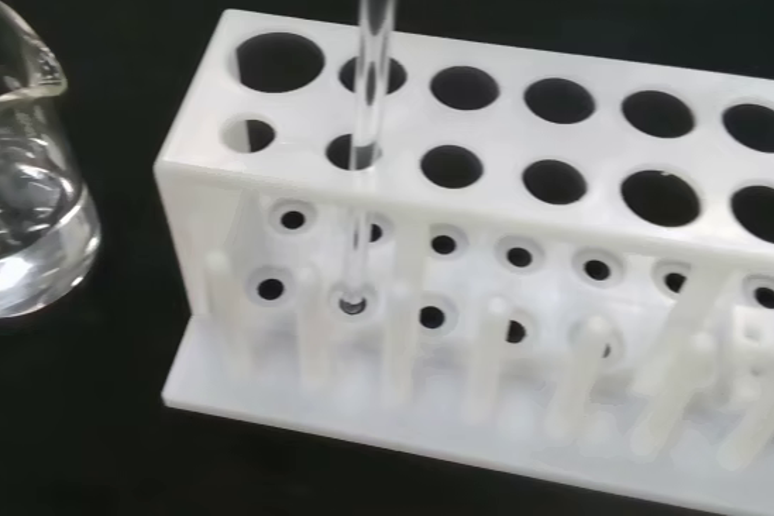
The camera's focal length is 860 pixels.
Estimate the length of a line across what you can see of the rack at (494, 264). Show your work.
Actual span ≈ 13.2 cm
Edges: (462, 462), (516, 48)
Apparent span = sqrt((516 - 462)^2 + (462 - 48)^2) = 418 px
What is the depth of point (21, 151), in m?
0.275
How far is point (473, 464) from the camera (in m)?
0.276
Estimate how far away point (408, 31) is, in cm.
41.2
